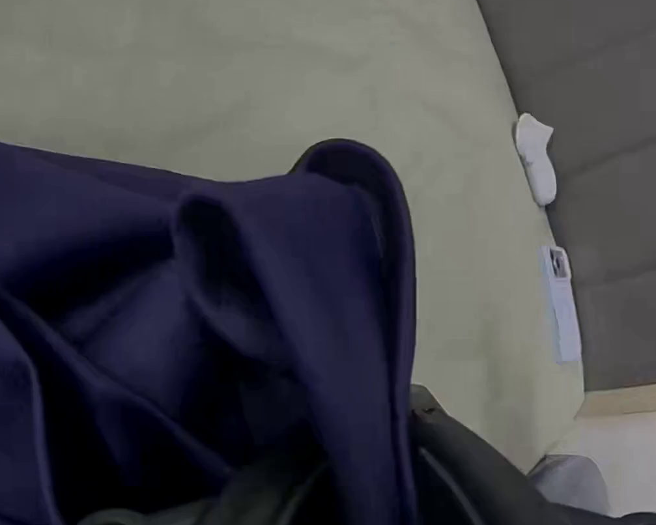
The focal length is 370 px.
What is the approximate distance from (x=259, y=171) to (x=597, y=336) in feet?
1.526

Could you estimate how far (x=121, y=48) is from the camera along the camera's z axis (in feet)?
0.487

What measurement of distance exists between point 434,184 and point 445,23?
0.270 m

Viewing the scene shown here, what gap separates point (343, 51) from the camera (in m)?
0.252

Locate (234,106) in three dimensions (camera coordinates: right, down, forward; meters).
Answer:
(-0.053, -0.083, 0.188)

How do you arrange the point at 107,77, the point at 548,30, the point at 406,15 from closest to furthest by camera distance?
the point at 107,77 → the point at 406,15 → the point at 548,30

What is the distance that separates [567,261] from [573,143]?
0.168 meters

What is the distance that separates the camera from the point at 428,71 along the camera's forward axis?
330 mm

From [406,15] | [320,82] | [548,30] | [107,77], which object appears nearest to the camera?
[107,77]

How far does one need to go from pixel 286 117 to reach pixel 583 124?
0.431 metres

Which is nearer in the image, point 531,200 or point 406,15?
point 406,15

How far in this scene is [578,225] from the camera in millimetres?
418

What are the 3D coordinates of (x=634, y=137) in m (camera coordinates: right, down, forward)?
(0.389, -0.159, 0.343)

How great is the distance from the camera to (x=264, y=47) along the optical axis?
20.6 cm

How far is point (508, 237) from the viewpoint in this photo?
35.9 cm

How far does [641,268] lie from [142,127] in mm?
519

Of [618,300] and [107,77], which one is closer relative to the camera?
[107,77]

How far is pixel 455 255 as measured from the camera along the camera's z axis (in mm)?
289

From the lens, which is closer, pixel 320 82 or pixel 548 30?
pixel 320 82

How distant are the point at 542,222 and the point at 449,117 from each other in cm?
22.0

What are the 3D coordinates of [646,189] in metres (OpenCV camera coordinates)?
(0.394, -0.087, 0.338)

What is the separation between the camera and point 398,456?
0.076 meters

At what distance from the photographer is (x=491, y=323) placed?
304 millimetres
